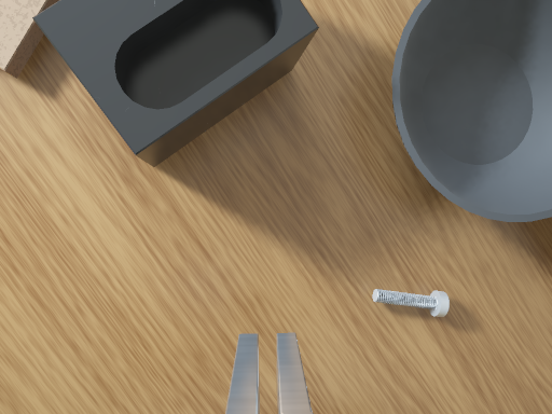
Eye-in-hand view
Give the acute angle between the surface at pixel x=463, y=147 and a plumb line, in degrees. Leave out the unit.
90

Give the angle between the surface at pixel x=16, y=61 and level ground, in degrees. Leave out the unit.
89

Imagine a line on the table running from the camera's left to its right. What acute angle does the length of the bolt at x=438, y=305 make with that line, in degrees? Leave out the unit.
9

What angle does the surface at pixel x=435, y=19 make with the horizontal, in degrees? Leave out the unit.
55

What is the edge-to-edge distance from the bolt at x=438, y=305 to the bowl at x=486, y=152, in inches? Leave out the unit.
1.6

